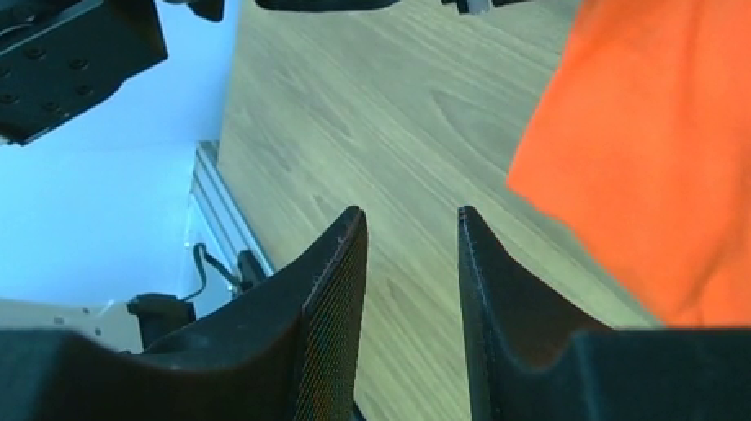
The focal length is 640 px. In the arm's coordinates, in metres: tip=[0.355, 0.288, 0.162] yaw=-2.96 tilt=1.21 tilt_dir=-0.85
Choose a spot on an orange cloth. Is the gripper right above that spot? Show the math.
Orange cloth: pixel (742, 132)
Going straight down, the gripper lands at: (715, 200)
Gap right in the picture ≈ 0.010 m
Gap up in the picture ≈ 0.023 m
Picture right, in the arm's axes = (cos(yaw), sin(yaw)) = (cos(-2.96), sin(-2.96)) = (-0.984, -0.181)
Picture up, in the arm's axes = (-sin(yaw), cos(yaw)) = (0.181, -0.984)
Move = gap right × picture right + gap up × picture up = 0.010 × (-0.984, -0.181) + 0.023 × (0.181, -0.984) = (-0.006, -0.024) m
Goal = tip + move = (0.355, 0.288) + (-0.006, -0.024) = (0.349, 0.264) m
Distance to move = √((-0.006)² + (-0.024)²) = 0.025 m
Lined up (within 0.02 m)? 0.025 ≥ 0.02, so no
